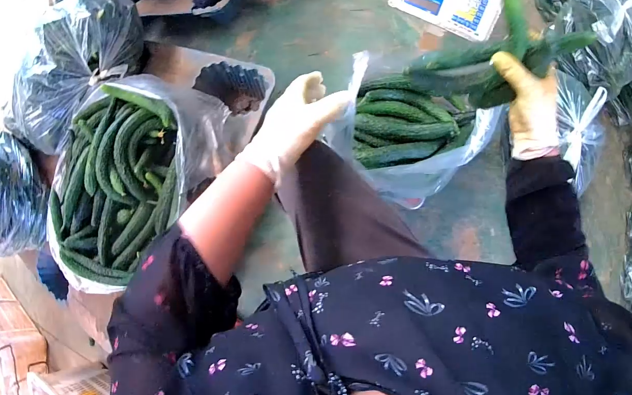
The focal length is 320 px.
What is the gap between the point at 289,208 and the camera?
0.464 m

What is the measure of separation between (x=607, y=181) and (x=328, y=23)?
118.1 centimetres

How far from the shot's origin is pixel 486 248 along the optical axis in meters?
0.813

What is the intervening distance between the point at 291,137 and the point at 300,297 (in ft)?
0.531

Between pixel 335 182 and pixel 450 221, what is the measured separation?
0.538 metres

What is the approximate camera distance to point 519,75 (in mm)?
277

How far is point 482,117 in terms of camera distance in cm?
53.2

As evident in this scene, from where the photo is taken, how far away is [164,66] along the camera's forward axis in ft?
2.756

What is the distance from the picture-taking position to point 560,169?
0.950 ft

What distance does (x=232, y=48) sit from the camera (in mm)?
995

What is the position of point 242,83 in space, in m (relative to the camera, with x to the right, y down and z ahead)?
(-0.221, -0.334, 0.878)

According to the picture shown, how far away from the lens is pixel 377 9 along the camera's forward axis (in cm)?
94.3

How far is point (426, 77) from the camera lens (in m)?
0.372

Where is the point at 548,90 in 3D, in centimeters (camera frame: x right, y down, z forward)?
(26.9, -11.9, 27.7)

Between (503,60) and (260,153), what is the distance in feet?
0.942

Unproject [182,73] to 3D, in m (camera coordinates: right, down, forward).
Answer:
(-0.402, -0.356, 0.827)

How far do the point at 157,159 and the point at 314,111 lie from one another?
591mm
